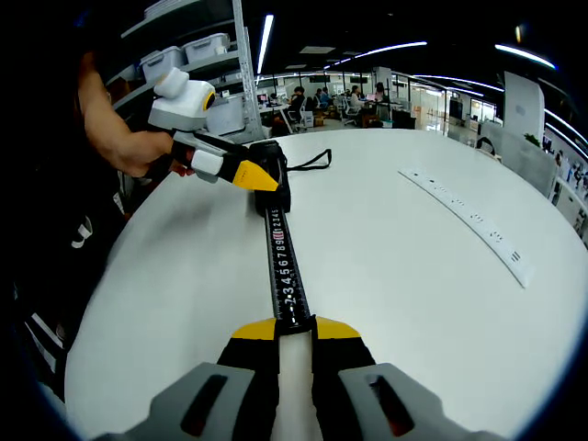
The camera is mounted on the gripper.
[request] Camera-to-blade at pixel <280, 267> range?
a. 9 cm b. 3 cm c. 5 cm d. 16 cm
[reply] d. 16 cm
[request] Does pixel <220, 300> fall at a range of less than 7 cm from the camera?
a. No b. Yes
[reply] a. No
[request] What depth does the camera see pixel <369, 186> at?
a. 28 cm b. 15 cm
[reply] a. 28 cm
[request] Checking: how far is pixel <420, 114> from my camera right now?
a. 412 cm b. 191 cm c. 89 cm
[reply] a. 412 cm
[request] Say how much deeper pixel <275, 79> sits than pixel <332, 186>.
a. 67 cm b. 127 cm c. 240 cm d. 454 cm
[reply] d. 454 cm
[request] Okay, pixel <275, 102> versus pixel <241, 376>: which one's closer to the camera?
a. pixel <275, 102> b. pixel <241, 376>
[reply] b. pixel <241, 376>
